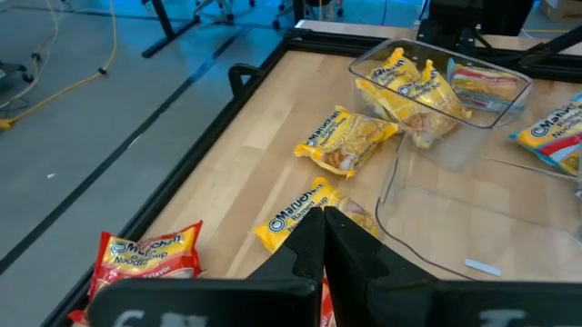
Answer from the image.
1. Is the yellow Maruchan noodle packet seen at (x=338, y=146) to the right of the tool center point of the end effector? Format: JSON
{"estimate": true}
2. Toward the red Maruchan packet seen at (x=160, y=257), does the yellow Maruchan noodle packet seen at (x=338, y=146) need to move up or down in the image? Format: JSON
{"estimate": "down"}
3. Compared with the yellow Maruchan noodle packet seen at (x=338, y=146), which side is the red Maruchan packet seen at (x=160, y=257) on in the image, left or right? Format: JSON
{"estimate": "left"}
